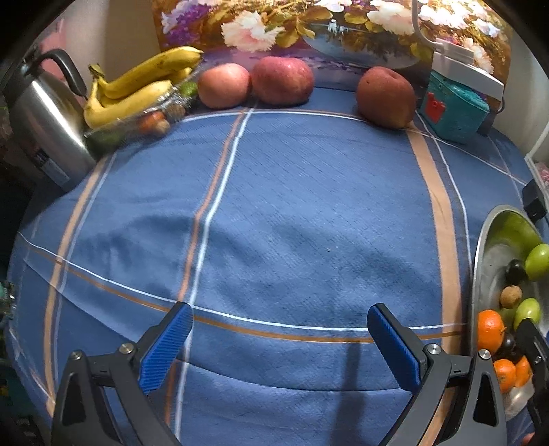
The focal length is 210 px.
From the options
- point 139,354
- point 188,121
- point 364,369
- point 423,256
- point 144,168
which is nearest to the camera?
point 139,354

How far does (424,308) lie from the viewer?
125mm

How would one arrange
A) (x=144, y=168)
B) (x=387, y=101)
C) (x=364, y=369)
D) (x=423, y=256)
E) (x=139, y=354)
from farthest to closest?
(x=144, y=168), (x=387, y=101), (x=423, y=256), (x=364, y=369), (x=139, y=354)

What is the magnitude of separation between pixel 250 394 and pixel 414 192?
0.211 m

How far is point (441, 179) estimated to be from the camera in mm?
166

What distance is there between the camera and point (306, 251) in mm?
151

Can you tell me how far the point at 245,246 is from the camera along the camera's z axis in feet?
0.511

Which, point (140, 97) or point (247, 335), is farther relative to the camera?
point (140, 97)

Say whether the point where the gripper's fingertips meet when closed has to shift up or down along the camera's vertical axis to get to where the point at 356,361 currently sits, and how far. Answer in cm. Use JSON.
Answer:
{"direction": "down", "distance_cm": 4.6}

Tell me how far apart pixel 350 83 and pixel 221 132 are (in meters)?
0.205

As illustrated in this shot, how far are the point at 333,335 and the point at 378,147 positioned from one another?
18.4 cm

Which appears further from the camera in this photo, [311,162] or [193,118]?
[193,118]

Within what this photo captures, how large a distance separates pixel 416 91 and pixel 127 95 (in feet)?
1.432

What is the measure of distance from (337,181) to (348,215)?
35 mm

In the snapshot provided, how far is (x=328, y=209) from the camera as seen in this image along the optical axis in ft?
0.530

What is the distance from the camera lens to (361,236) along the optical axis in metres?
0.149

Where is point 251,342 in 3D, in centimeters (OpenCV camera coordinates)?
(-1.8, 6.8, 12.9)

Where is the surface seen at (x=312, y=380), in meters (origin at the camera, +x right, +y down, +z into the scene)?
(0.023, 0.092, 0.116)

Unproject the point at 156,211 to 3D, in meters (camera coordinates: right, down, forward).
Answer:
(-0.116, -0.029, 0.175)

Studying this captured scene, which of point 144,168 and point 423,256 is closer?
point 423,256

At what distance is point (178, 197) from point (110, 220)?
94 millimetres

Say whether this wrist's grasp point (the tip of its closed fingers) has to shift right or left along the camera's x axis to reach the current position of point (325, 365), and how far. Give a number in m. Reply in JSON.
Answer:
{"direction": "right", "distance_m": 0.032}

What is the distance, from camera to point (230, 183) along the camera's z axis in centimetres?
18.2

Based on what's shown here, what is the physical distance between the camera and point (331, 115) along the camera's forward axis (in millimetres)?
212

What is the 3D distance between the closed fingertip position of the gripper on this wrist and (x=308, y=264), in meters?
0.033

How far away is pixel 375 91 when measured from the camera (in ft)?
0.544

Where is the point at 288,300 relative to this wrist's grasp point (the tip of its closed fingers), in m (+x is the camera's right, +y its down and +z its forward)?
(0.007, 0.005, 0.008)
